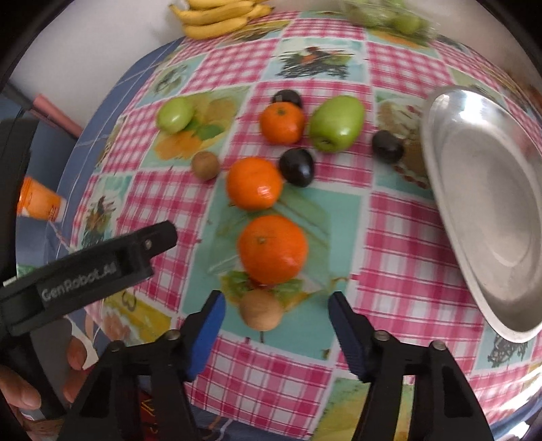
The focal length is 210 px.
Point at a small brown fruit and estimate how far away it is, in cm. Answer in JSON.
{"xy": [261, 314], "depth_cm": 11.0}
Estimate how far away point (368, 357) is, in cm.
6.4
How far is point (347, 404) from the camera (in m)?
0.101
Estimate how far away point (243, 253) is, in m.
0.114
